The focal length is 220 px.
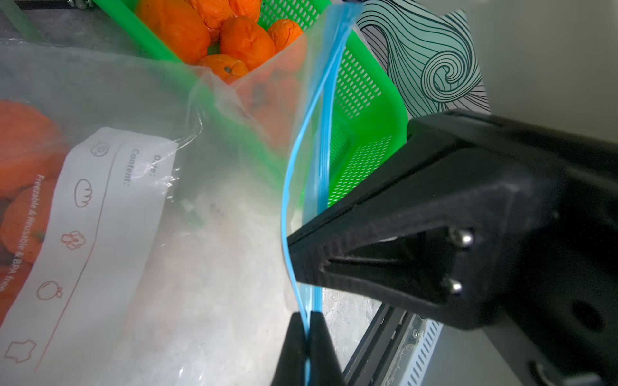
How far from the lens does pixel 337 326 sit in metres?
0.30

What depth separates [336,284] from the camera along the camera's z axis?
3.51 inches

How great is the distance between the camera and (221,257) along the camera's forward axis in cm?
25.2

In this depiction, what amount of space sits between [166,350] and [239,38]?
320mm

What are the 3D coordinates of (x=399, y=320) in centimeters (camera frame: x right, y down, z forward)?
(15.5, 19.4, 35.7)

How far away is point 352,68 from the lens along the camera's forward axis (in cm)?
34.6

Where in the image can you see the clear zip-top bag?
[200, 200]

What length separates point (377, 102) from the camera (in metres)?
0.35

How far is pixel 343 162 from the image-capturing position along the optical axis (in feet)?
1.21

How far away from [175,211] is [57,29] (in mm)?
212

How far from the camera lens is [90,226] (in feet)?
0.44

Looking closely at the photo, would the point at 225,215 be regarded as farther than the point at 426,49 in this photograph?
No

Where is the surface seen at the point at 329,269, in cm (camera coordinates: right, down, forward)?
(1.0, 2.9, 8.8)

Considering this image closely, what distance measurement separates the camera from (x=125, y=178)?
0.14 m

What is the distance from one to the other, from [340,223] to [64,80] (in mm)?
312

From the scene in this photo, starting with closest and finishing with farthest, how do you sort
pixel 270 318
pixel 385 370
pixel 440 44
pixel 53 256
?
pixel 53 256 → pixel 270 318 → pixel 385 370 → pixel 440 44

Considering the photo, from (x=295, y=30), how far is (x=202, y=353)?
1.259ft
